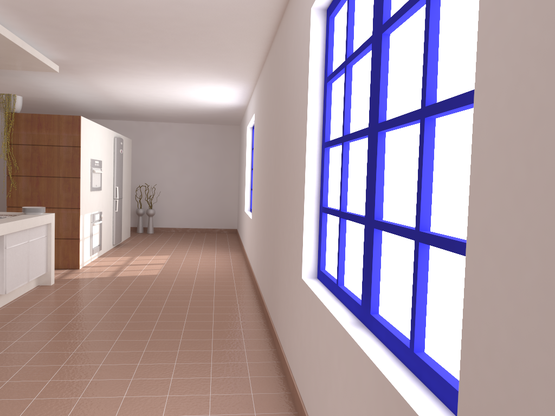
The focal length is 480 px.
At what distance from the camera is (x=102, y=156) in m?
7.42

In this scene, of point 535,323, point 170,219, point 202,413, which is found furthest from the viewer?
point 170,219

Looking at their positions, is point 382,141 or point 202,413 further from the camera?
point 202,413

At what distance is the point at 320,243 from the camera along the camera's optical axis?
256 centimetres

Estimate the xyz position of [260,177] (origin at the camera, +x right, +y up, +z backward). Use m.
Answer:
(-0.18, 0.33, -5.26)

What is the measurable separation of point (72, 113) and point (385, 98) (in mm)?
9492

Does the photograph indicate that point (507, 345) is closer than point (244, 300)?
Yes

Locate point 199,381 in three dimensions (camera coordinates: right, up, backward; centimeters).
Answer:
(-48, -105, -293)

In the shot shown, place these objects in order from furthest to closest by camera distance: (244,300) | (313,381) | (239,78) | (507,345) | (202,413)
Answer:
(239,78) > (244,300) > (202,413) > (313,381) > (507,345)

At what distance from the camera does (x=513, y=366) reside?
0.74 metres

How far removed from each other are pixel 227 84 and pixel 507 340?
6.02m

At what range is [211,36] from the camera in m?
4.25

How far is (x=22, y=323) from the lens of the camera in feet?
12.9

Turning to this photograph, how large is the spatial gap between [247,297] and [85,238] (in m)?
2.78

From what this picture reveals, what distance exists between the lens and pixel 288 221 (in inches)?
124

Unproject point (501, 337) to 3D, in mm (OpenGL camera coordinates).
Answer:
(362, -210, -776)

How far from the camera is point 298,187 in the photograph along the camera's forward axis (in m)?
2.79

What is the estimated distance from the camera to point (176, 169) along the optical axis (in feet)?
36.1

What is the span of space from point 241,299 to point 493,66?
4.37m

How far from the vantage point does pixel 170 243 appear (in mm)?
9105

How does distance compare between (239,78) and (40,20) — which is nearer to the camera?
(40,20)

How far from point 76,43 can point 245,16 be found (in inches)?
75.0

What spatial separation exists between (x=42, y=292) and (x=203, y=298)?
1.68 metres
